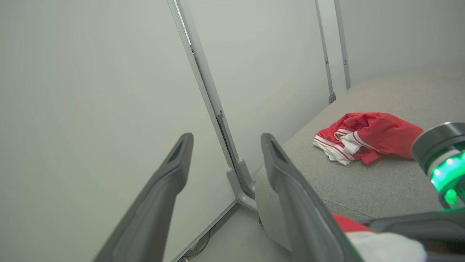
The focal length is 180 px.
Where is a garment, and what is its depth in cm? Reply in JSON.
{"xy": [367, 135], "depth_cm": 37.1}
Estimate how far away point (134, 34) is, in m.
0.548
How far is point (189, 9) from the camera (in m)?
0.655
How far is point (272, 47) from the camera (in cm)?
96.3
